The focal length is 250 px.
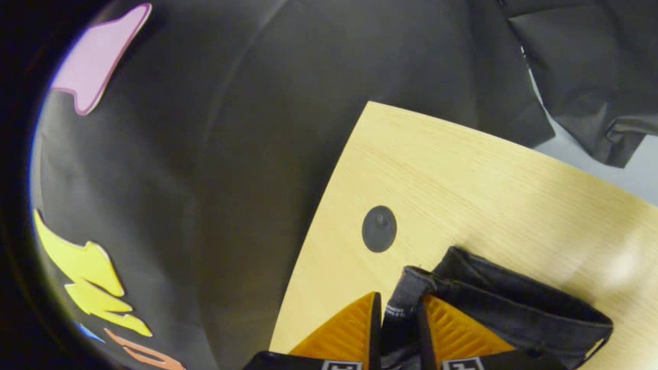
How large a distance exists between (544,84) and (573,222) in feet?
1.962

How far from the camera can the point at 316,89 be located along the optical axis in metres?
0.317

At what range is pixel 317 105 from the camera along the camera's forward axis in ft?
1.082

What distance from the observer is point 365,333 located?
90mm

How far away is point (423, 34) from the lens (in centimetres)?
28.6

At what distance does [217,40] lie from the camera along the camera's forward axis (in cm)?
22.9

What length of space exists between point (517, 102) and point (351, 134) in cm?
44.6

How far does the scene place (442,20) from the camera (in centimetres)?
27.0

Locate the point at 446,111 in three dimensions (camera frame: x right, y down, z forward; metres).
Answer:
(0.196, -0.149, 0.374)

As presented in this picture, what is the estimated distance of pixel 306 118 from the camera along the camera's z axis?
0.333 metres

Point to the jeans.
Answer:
(514, 302)

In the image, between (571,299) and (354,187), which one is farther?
(354,187)

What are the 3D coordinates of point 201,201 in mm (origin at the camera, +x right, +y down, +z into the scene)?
(-176, 22, 305)

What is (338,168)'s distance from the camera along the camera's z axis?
0.370m

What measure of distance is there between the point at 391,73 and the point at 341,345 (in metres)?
0.370

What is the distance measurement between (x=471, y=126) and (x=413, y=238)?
1.043 feet

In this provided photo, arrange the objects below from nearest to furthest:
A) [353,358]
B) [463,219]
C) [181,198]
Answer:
1. [353,358]
2. [463,219]
3. [181,198]

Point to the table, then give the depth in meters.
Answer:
[514,187], 0.145 meters

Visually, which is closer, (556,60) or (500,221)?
(500,221)
